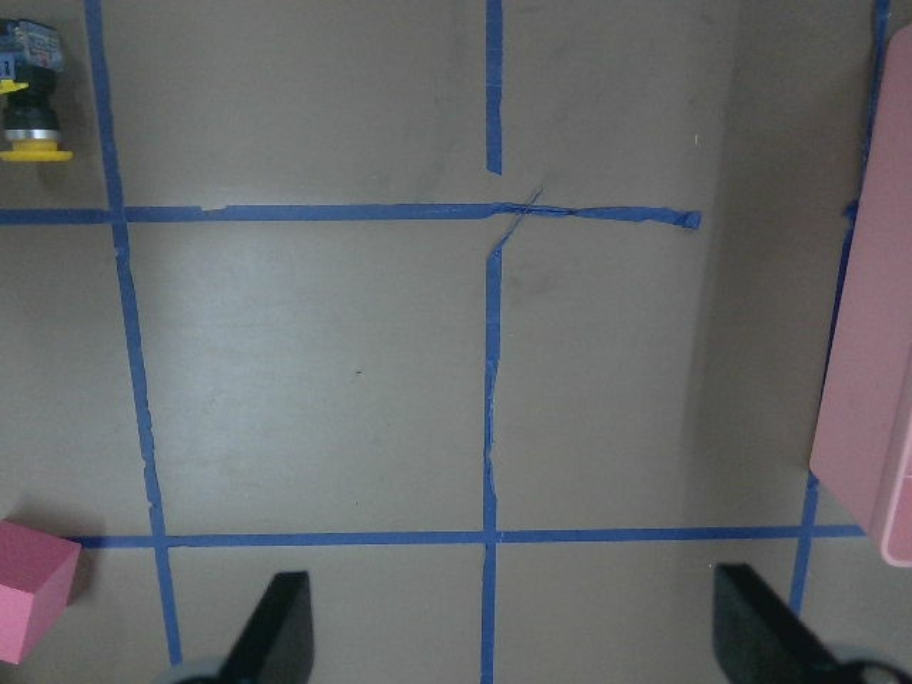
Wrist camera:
For alignment with the yellow cap at (26, 150), the direction of travel is left.
To be level with the yellow cap at (26, 150), the gripper must still advance 0.24 meters.
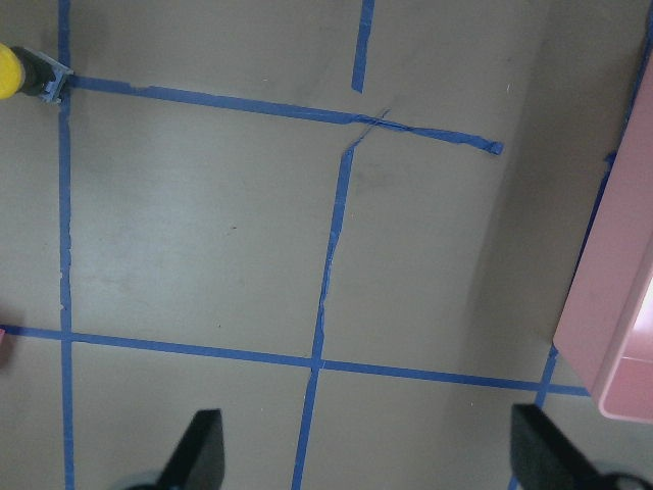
For alignment with the yellow cap, the direction of travel is left.
To be level with the yellow cap, the gripper must still advance 0.17 meters.
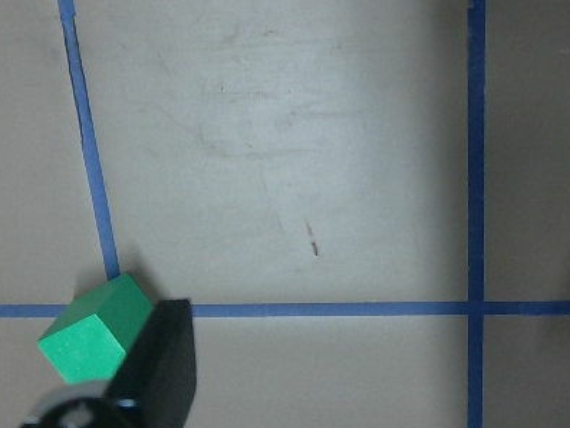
For alignment with the green cube, the direction of travel is left.
To be level with the green cube, the gripper must still advance 0.22 meters.
